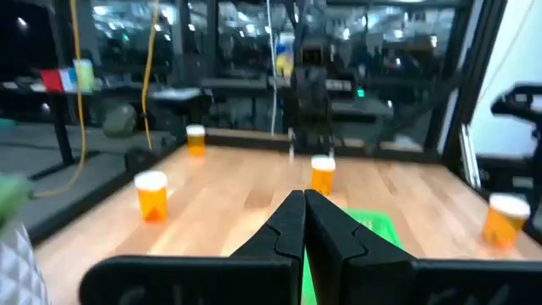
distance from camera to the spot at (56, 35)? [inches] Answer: Approx. 130.4 inches
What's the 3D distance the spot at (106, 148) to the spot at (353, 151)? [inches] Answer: Approx. 132.8 inches
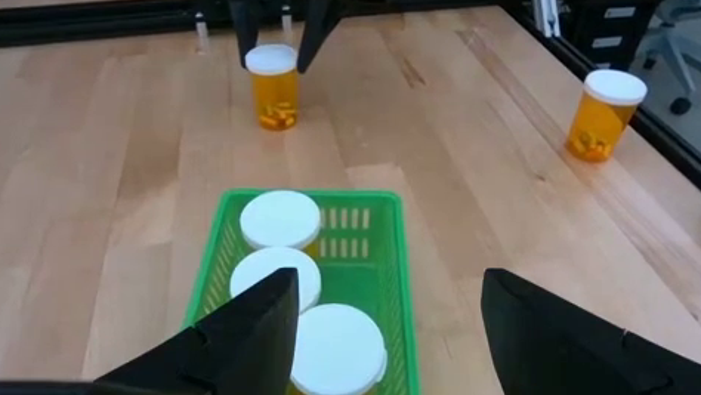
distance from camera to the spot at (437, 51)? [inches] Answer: Approx. 22.8 inches
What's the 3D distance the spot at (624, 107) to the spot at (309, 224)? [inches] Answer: Approx. 11.1 inches
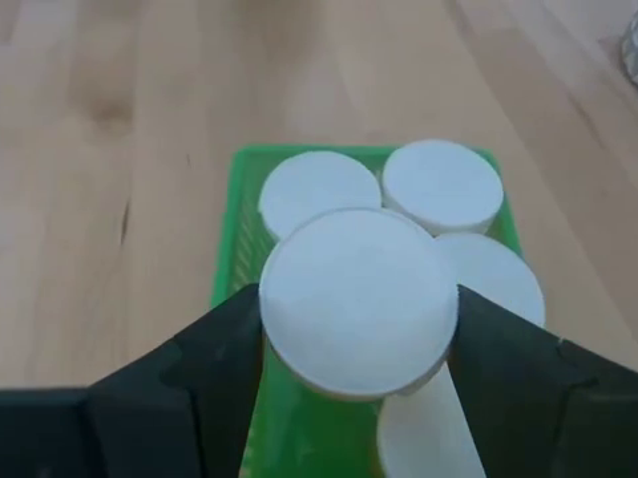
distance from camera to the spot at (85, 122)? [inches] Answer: Approx. 10.8 inches
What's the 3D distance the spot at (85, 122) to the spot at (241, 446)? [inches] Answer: Approx. 10.3 inches
